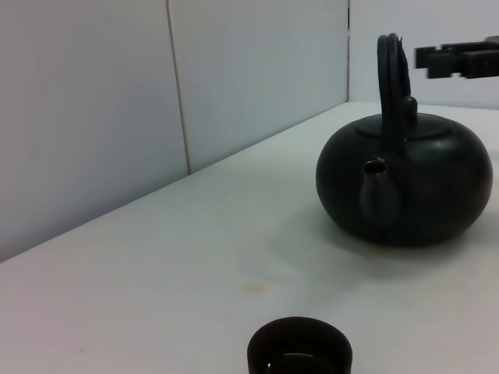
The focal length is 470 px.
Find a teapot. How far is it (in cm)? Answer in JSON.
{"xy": [404, 174], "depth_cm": 33.7}
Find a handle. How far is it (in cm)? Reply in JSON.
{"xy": [392, 61], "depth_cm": 34.4}
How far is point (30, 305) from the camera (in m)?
0.34
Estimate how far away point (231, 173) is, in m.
0.56
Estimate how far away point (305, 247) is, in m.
0.39
